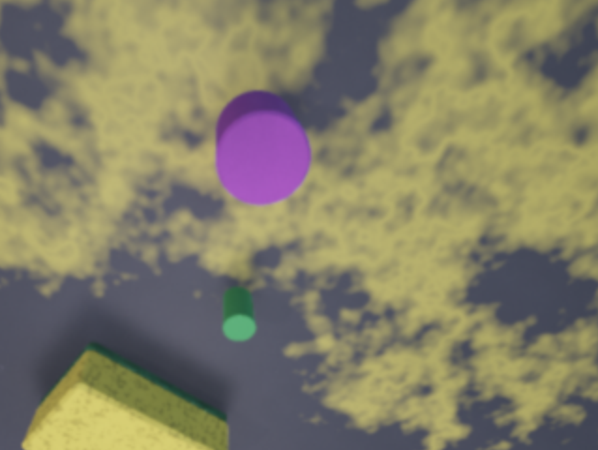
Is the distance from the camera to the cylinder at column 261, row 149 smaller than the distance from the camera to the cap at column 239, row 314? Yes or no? yes
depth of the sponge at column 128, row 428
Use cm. around 21.3 cm
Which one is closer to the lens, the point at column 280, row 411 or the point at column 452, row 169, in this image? the point at column 452, row 169
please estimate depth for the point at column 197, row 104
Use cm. around 18.8 cm
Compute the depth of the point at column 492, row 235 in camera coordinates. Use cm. around 23.7 cm
